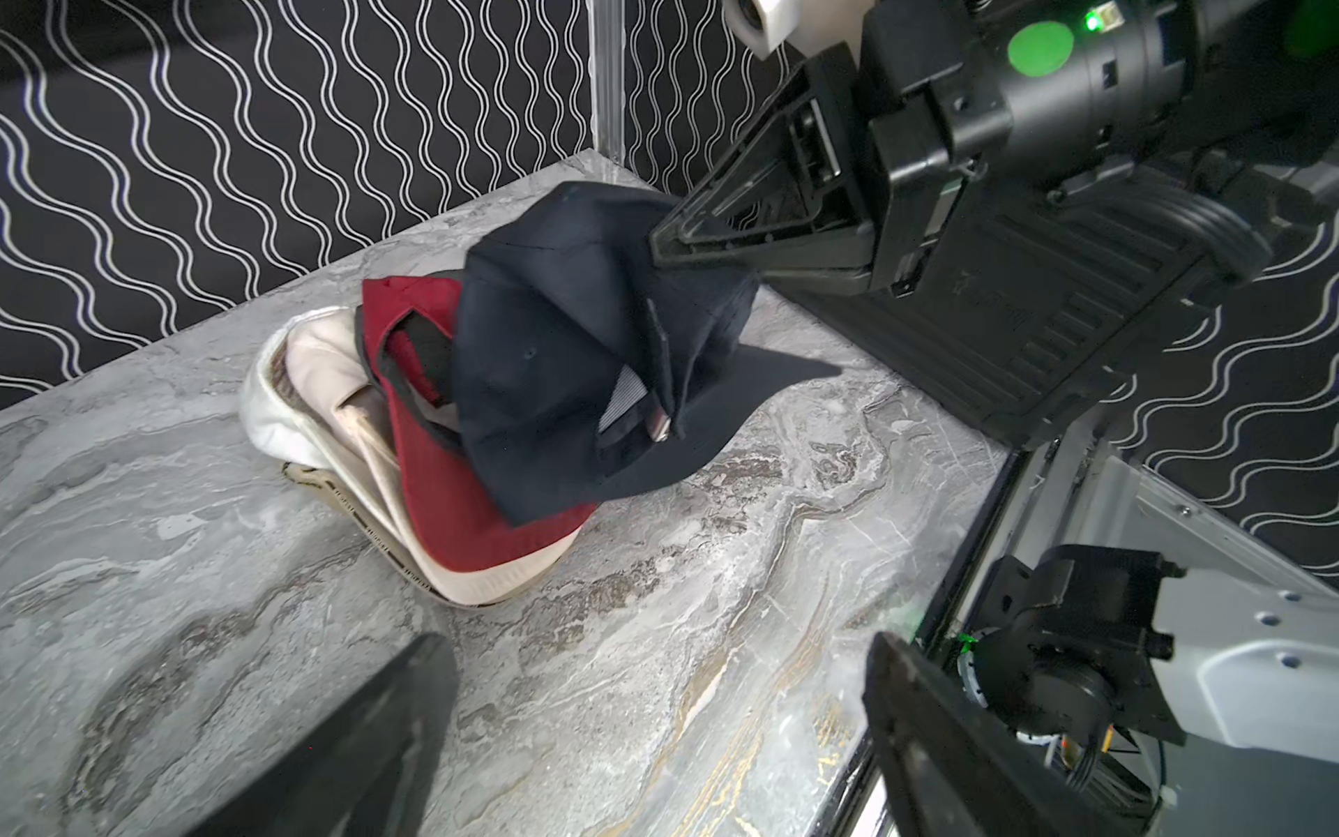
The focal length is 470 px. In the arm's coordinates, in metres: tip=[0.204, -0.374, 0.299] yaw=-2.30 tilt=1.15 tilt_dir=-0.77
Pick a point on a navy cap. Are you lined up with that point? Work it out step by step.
Navy cap: at (580, 340)
Where the gripper would land if it went straight down: (621, 757)
Error right in the picture ≈ -0.033 m
Error up in the picture ≈ 0.142 m
Picture right, in the arm's axes = (cos(yaw), sin(yaw)) = (cos(-2.30), sin(-2.30)) = (-0.666, -0.746)
Picture up, in the arm's axes = (-sin(yaw), cos(yaw)) = (0.746, -0.666)
Move = error right * picture right + error up * picture up = -0.033 * (-0.666, -0.746) + 0.142 * (0.746, -0.666) = (0.128, -0.070) m
New position = tip + move = (0.204, -0.374) + (0.128, -0.070) = (0.332, -0.444) m
Length of the move = sqrt(0.128^2 + (-0.070)^2) = 0.146 m
Lined up (within 0.02 m)? 0.146 >= 0.02, so no
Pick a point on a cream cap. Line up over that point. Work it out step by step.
Cream cap: at (312, 378)
Where the gripper would land if it went straight down: (621, 757)
Error right in the picture ≈ -0.227 m
Error up in the picture ≈ 0.191 m
Picture right, in the arm's axes = (cos(yaw), sin(yaw)) = (cos(-2.30), sin(-2.30)) = (-0.666, -0.746)
Picture up, in the arm's axes = (-sin(yaw), cos(yaw)) = (0.746, -0.666)
Move = error right * picture right + error up * picture up = -0.227 * (-0.666, -0.746) + 0.191 * (0.746, -0.666) = (0.294, 0.042) m
New position = tip + move = (0.204, -0.374) + (0.294, 0.042) = (0.498, -0.332) m
Length of the move = sqrt(0.294^2 + 0.042^2) = 0.297 m
Lined up to begin with (within 0.02 m)? 0.297 >= 0.02, so no
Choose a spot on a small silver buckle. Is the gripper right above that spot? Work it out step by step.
Small silver buckle: at (657, 430)
Where the gripper would land if it went straight down: (621, 757)
Error right in the picture ≈ 0.005 m
Error up in the picture ≈ 0.104 m
Picture right, in the arm's axes = (cos(yaw), sin(yaw)) = (cos(-2.30), sin(-2.30)) = (-0.666, -0.746)
Picture up, in the arm's axes = (-sin(yaw), cos(yaw)) = (0.746, -0.666)
Move = error right * picture right + error up * picture up = 0.005 * (-0.666, -0.746) + 0.104 * (0.746, -0.666) = (0.074, -0.073) m
New position = tip + move = (0.204, -0.374) + (0.074, -0.073) = (0.278, -0.447) m
Length of the move = sqrt(0.074^2 + (-0.073)^2) = 0.104 m
Lined up (within 0.02 m)? 0.104 >= 0.02, so no
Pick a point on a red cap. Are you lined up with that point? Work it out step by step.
Red cap: at (448, 479)
Where the gripper would land if it went straight down: (621, 757)
Error right in the picture ≈ -0.119 m
Error up in the picture ≈ 0.127 m
Picture right, in the arm's axes = (cos(yaw), sin(yaw)) = (cos(-2.30), sin(-2.30)) = (-0.666, -0.746)
Picture up, in the arm's axes = (-sin(yaw), cos(yaw)) = (0.746, -0.666)
Move = error right * picture right + error up * picture up = -0.119 * (-0.666, -0.746) + 0.127 * (0.746, -0.666) = (0.174, 0.004) m
New position = tip + move = (0.204, -0.374) + (0.174, 0.004) = (0.378, -0.370) m
Length of the move = sqrt(0.174^2 + 0.004^2) = 0.174 m
Lined up (within 0.02 m)? 0.174 >= 0.02, so no
